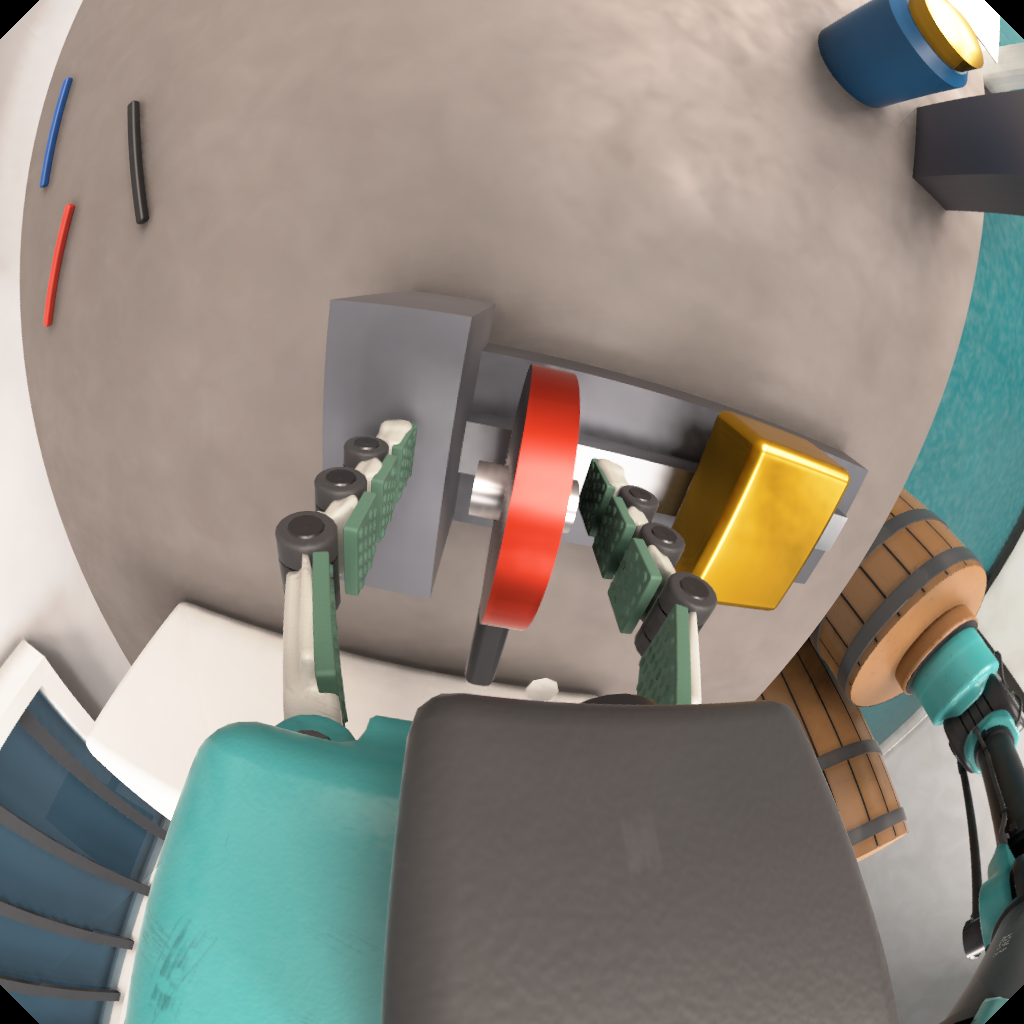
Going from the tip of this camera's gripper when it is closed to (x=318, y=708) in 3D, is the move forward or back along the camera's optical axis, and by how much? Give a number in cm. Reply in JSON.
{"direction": "back", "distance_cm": 9.0}

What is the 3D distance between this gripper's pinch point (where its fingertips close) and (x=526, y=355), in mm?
113

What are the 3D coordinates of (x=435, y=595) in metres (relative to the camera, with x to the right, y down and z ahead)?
(-0.065, 0.071, 0.350)

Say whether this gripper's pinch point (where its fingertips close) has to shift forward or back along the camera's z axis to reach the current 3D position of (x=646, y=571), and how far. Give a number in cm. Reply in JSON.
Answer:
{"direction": "back", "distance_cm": 4.4}

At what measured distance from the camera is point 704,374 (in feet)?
0.809

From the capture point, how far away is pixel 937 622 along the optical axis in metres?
0.431

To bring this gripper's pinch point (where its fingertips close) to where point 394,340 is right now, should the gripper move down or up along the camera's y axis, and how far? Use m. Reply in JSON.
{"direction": "up", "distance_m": 0.051}

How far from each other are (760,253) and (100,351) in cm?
54.0

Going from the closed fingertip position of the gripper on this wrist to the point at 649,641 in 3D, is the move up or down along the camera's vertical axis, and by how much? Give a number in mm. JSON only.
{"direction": "down", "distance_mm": 44}

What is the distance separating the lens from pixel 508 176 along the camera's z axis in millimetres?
190

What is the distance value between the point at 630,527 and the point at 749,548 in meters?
0.105

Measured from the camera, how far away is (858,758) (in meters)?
0.513

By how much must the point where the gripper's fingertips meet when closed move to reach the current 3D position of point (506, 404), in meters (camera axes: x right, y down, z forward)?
(0.001, -0.051, 0.081)

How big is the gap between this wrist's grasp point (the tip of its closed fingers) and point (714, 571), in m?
0.121

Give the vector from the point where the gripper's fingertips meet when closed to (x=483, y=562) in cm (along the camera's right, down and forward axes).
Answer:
(-1.9, 5.0, 18.1)

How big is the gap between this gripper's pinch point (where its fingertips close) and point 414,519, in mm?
47

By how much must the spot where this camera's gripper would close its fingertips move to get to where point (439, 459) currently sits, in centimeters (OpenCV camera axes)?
(-2.4, -1.1, 1.1)

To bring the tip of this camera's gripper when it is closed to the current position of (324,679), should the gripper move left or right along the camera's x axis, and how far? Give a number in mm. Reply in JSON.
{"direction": "left", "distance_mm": 26}

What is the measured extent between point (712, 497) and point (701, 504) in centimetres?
1.1

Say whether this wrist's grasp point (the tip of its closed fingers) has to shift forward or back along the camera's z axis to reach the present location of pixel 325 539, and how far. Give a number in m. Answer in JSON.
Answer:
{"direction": "back", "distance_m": 0.064}
